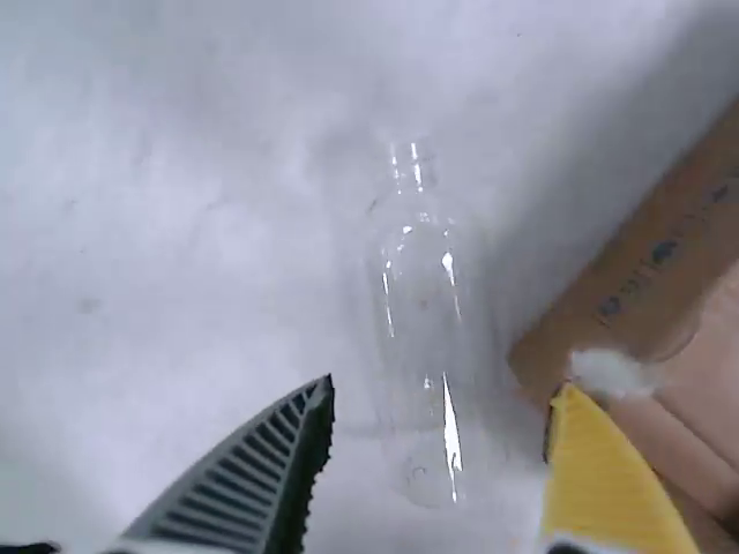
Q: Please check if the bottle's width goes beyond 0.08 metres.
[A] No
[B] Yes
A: A
